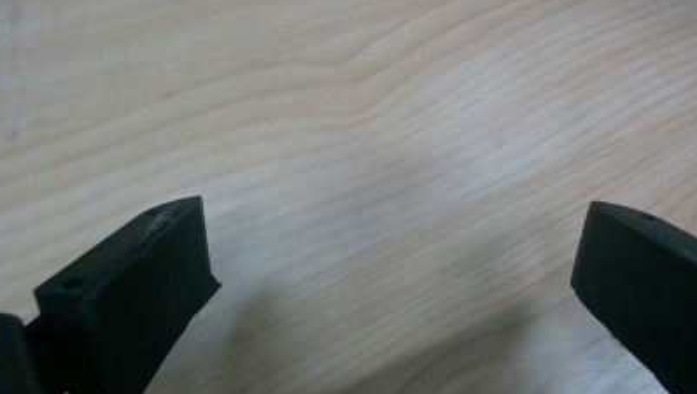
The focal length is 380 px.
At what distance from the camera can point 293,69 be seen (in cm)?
14.9

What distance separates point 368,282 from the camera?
0.112m

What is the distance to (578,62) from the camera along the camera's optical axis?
0.148 metres

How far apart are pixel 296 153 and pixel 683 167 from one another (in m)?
0.132

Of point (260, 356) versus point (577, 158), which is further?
point (577, 158)

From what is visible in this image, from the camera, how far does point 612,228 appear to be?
2.93 inches

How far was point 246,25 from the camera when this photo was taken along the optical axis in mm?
161

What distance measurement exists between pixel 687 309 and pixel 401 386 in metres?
0.066

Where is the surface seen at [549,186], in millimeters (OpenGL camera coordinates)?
(67, 3, -125)

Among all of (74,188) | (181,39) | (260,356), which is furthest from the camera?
(181,39)

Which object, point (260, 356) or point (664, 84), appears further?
point (664, 84)

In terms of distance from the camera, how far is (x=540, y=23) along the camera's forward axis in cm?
15.8

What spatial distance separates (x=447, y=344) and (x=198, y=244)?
0.233ft

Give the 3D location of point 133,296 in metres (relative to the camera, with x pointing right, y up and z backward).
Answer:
(-0.036, -0.017, -0.063)

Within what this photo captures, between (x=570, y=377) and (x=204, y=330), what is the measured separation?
102 mm

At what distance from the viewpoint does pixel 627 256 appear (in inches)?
2.80

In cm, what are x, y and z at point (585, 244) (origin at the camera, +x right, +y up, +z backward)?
(5.2, -1.0, -8.2)

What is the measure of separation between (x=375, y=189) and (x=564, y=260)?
6.2cm

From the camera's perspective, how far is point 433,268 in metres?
0.114

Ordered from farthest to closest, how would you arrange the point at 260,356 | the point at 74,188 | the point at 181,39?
1. the point at 181,39
2. the point at 74,188
3. the point at 260,356

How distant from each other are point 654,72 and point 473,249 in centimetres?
10.7

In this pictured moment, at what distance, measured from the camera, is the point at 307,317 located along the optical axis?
0.356 feet
